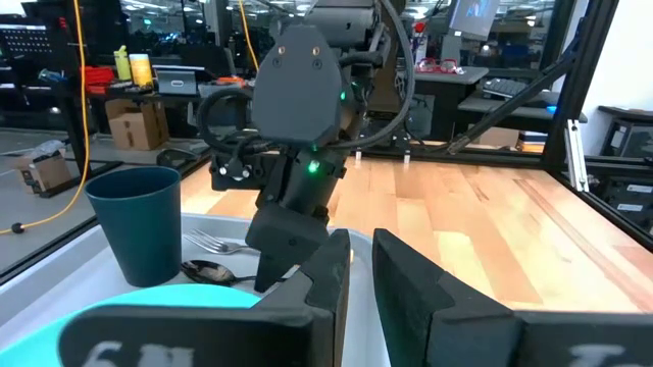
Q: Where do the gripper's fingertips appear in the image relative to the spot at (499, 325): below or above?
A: above
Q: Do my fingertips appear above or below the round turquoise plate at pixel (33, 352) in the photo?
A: above
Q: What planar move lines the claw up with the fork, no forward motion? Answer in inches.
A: 5.8 inches left, 6.3 inches down
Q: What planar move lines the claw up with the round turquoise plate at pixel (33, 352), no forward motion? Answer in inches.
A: 9.3 inches left, 5.8 inches down
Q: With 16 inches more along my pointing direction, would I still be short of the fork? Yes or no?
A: no
